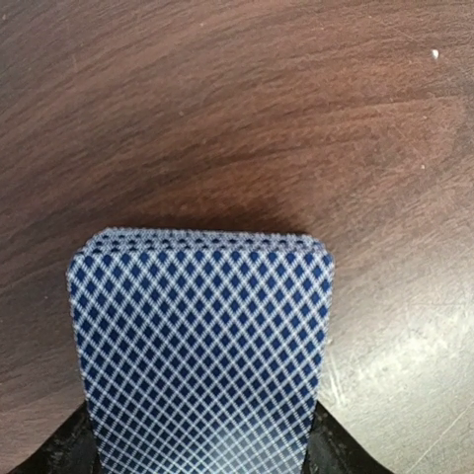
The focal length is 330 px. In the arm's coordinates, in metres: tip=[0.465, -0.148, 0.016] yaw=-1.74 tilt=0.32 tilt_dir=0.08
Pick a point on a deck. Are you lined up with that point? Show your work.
Deck: pixel (201, 355)
Going straight down, the gripper lands at: (201, 418)
Offset right in the image ~ 0.000 m
Offset up in the image ~ 0.029 m
Image right, in the arm's axes = (cos(yaw), sin(yaw)) = (cos(-1.74), sin(-1.74)) = (-0.168, -0.986)
Image up, in the arm's axes = (-sin(yaw), cos(yaw)) = (0.986, -0.168)
Move = offset right * image right + offset up * image up = 0.000 * (-0.168, -0.986) + 0.029 * (0.986, -0.168) = (0.029, -0.005) m
New position = tip + move = (0.465, -0.148) + (0.029, -0.005) = (0.494, -0.153) m
Distance to move = sqrt(0.029**2 + (-0.005)**2) = 0.029 m
Lined up (within 0.02 m)? 0.029 >= 0.02, so no
